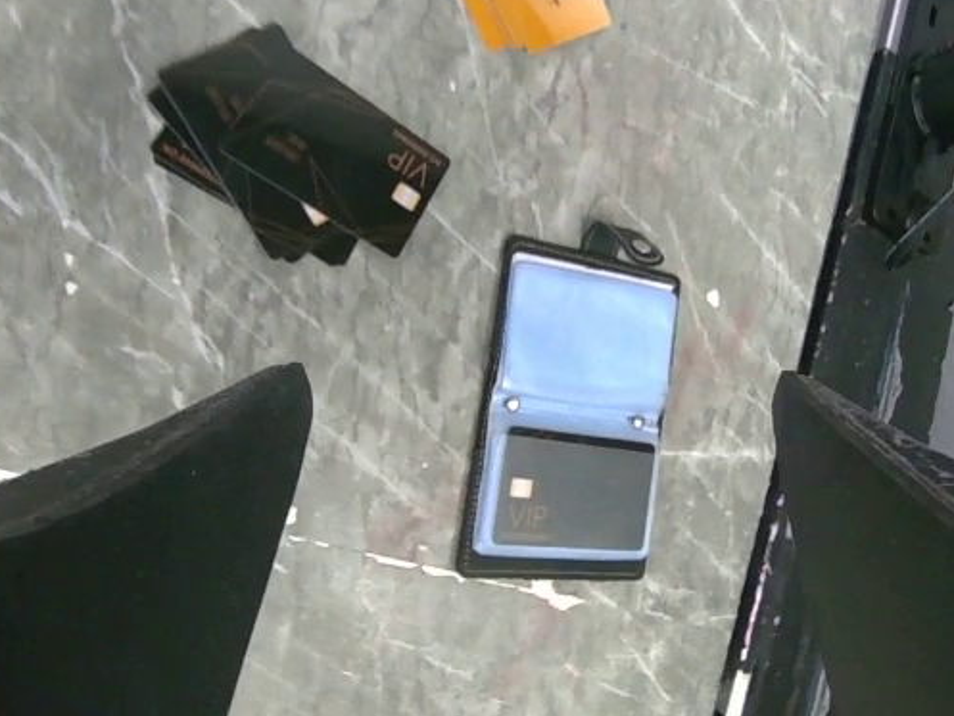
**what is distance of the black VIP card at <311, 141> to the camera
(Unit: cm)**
34.7 cm.

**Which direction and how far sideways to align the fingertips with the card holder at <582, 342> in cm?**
Right: 1.0 cm.

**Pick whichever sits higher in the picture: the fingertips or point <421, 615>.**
The fingertips.

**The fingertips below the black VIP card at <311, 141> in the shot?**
Yes.

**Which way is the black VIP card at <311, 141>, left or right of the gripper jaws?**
Left.

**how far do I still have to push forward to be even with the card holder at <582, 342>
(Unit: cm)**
15.6 cm.

